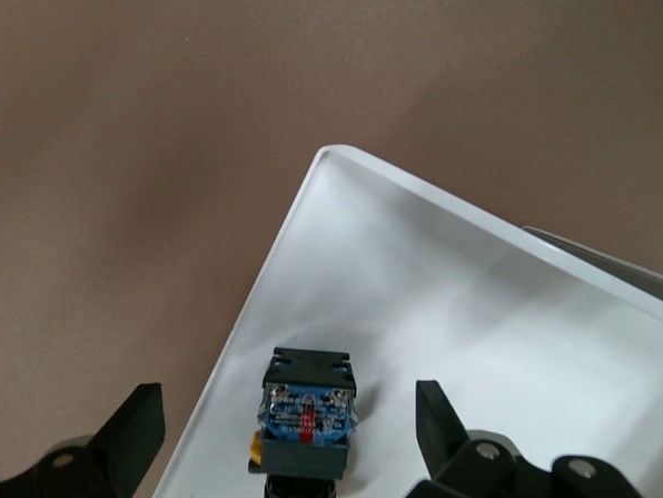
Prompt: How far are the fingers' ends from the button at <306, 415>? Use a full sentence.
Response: From the end effector fingertips to the button at <306, 415> it is 0.012 m.

